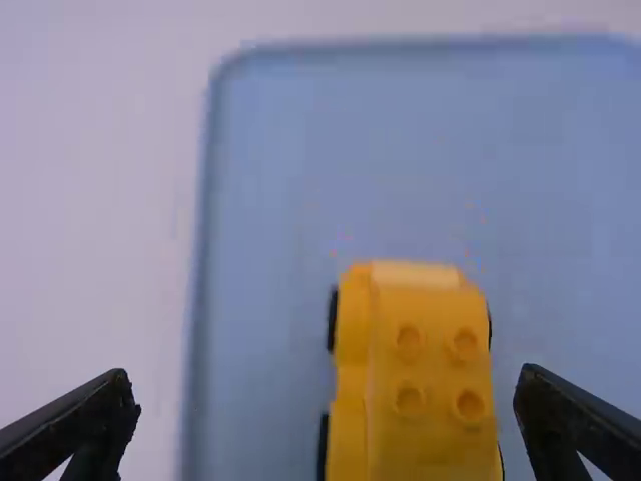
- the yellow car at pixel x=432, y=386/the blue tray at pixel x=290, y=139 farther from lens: the blue tray
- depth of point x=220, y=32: 9.7 inches
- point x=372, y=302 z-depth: 4.9 inches
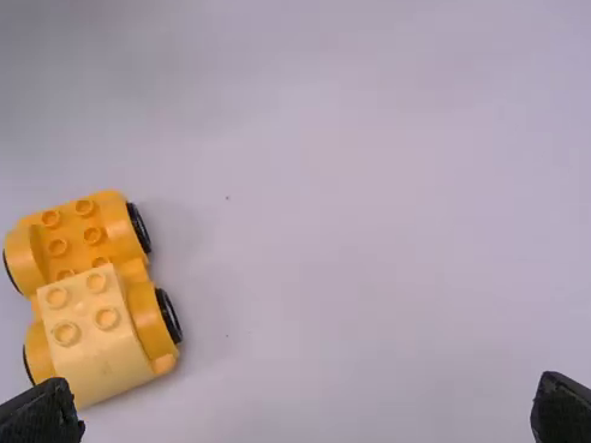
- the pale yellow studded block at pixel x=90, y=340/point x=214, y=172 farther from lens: point x=214, y=172
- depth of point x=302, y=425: 8.3 inches
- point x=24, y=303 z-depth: 9.0 inches
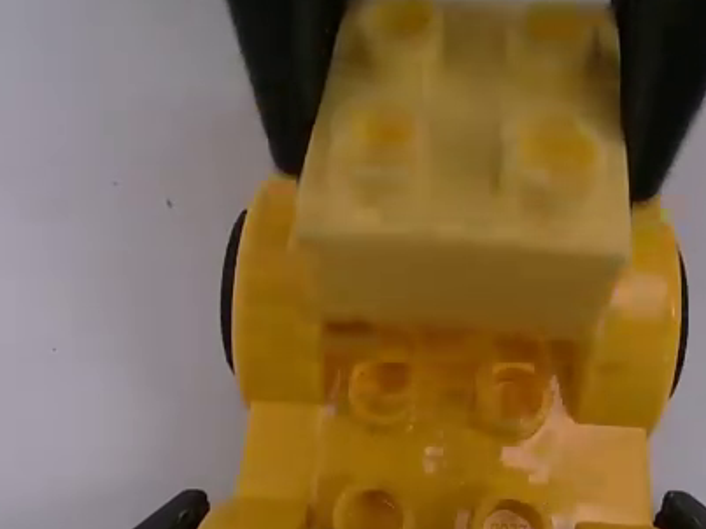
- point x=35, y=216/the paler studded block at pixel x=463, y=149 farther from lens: point x=35, y=216
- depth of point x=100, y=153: 5.2 inches
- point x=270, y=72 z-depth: 2.8 inches
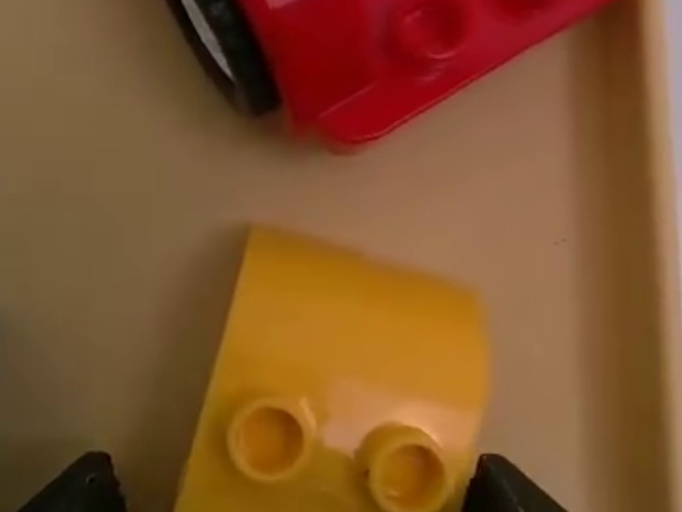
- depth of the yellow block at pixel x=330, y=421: 3.4 inches
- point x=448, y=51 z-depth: 3.4 inches
